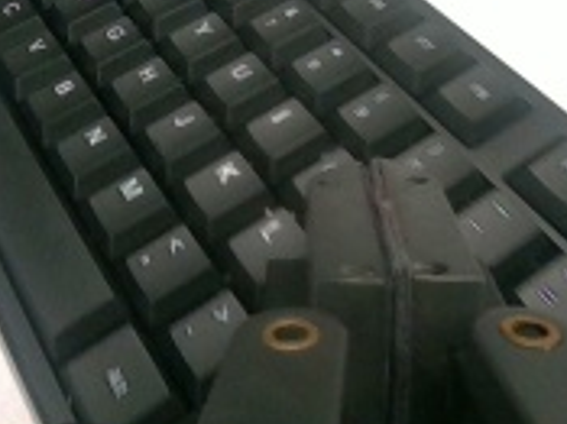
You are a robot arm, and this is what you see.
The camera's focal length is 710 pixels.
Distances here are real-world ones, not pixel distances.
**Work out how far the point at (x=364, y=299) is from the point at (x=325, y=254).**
roughly 0.3 inches

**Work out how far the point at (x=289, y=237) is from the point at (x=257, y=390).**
roughly 3.2 inches

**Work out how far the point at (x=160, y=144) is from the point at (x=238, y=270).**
roughly 1.5 inches

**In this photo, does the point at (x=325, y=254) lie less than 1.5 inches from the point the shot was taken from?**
no

